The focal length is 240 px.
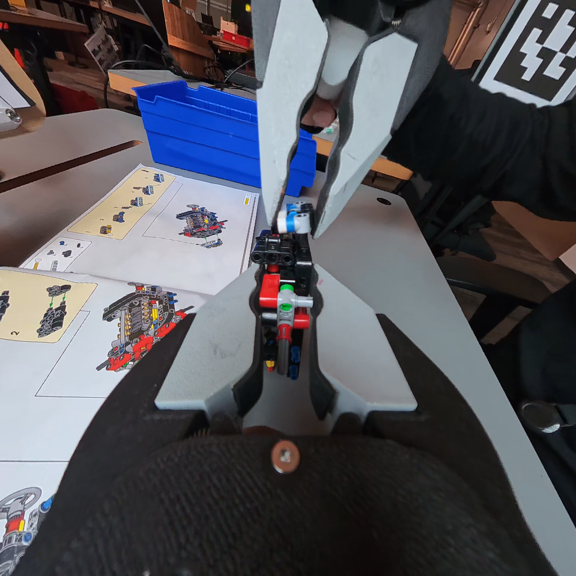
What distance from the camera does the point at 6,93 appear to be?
0.265m

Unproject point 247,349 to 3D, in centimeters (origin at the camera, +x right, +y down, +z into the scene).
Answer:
(-1.3, 2.0, 7.9)

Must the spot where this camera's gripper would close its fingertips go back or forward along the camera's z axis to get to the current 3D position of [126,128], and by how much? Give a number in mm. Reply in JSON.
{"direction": "forward", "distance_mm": 361}

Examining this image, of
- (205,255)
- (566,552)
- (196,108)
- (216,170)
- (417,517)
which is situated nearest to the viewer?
(417,517)

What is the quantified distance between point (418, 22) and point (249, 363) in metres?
0.171

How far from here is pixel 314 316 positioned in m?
0.110

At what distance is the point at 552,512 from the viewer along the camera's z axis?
0.171m

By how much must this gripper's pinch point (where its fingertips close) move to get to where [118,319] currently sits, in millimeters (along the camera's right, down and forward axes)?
(-130, 39, 34)

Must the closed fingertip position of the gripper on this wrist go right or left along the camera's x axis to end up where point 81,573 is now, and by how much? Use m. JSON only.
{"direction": "left", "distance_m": 0.031}

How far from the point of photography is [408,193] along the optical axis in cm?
128.5

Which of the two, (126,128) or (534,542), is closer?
(534,542)

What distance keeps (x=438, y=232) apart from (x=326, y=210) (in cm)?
119.0

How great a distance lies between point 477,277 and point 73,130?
30.82 inches

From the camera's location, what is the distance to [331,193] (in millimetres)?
127

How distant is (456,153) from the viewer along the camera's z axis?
26.4cm

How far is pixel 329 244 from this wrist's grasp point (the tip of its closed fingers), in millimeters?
228

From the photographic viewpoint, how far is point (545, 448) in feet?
0.811

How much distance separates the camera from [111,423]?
0.194 feet

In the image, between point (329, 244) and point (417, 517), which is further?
point (329, 244)

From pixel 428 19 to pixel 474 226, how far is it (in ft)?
4.367

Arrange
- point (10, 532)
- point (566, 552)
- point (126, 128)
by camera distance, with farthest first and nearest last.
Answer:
point (126, 128) > point (566, 552) > point (10, 532)

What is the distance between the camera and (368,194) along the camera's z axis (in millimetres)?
572

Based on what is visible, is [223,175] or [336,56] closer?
[336,56]

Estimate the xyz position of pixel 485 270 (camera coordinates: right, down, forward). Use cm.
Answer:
(37.5, -3.3, 45.8)

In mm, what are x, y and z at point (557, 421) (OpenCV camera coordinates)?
(260, 129, 232)

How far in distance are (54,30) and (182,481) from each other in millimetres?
2332

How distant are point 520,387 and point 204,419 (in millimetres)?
383
